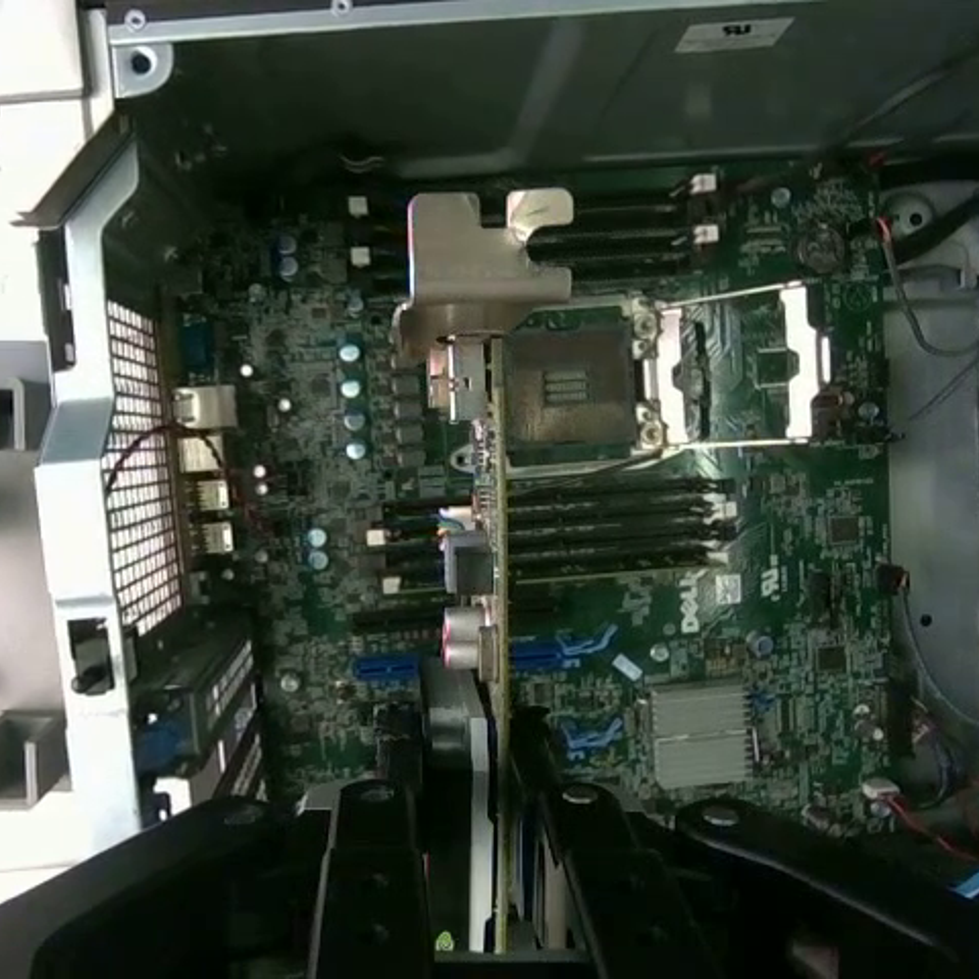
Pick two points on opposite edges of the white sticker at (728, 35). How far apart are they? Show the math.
True size ≈ 3.0 cm
Edge pixels: (681, 40), (784, 31)
Apparent size = √((784 - 681)² + (40 - 31)²) = 103 px
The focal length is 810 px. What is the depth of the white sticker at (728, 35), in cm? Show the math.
Depth = focal length · true size / apparent size = 810 · 3.0 / 103 = 23.6 cm
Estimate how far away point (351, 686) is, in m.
0.355
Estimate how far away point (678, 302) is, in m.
0.339
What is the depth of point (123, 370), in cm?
26.8
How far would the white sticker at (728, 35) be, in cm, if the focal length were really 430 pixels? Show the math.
Depth = focal length · true size / apparent size = 430 · 3.0 / 103 = 12.5 cm
